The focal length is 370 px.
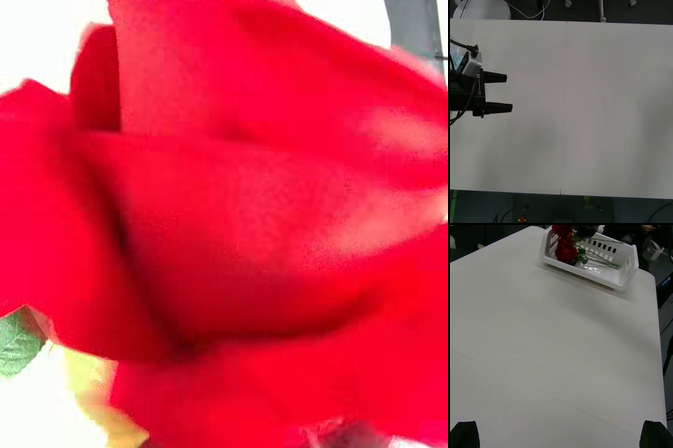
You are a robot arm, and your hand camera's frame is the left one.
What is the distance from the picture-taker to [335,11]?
285mm

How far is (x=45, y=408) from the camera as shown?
0.707ft

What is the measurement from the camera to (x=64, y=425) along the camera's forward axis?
231 millimetres

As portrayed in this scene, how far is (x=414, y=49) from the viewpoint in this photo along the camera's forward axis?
213.1 centimetres

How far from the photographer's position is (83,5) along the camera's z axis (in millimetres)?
152

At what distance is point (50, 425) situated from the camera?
0.730 ft

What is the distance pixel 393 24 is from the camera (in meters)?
1.86

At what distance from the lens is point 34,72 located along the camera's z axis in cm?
14.6
